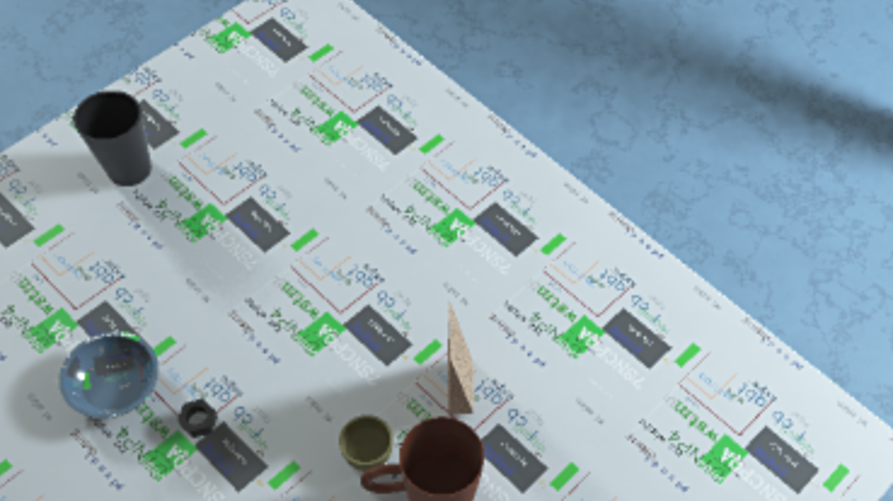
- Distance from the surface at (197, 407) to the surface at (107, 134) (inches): 13.7 inches
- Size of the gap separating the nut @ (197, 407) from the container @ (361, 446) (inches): 5.1 inches
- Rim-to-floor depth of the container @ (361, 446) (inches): 0.8 inches
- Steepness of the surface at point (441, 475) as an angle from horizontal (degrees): 0 deg
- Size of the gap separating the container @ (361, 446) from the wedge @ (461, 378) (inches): 2.5 inches
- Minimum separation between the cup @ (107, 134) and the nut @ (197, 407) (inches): 11.3 inches
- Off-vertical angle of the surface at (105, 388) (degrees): 90 deg
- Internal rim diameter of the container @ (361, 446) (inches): 1.8 inches
